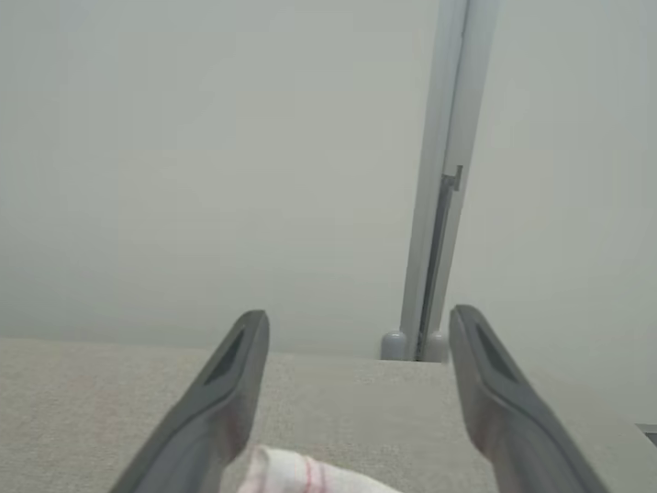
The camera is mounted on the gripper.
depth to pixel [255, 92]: 24.0 inches.
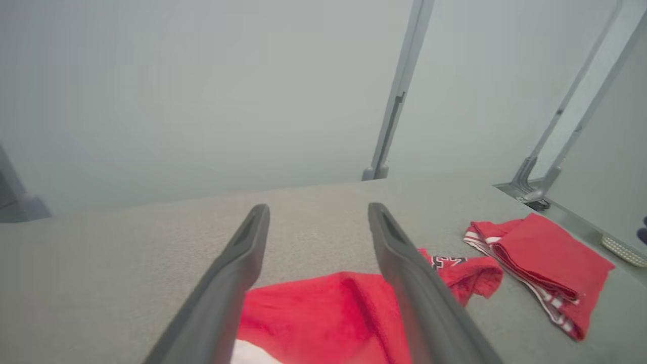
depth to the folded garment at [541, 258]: 13.8 inches.
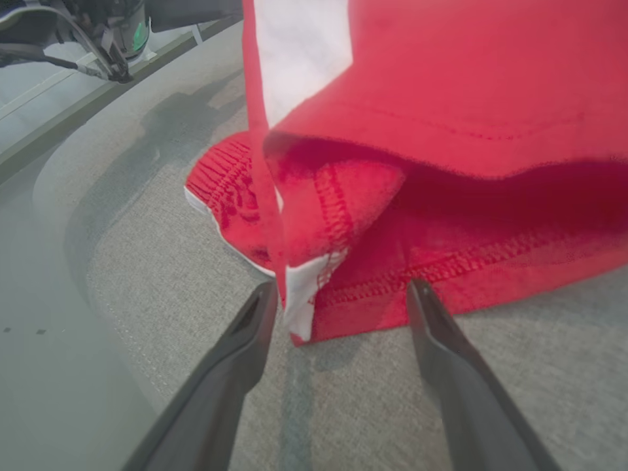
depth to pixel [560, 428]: 2.9 inches.
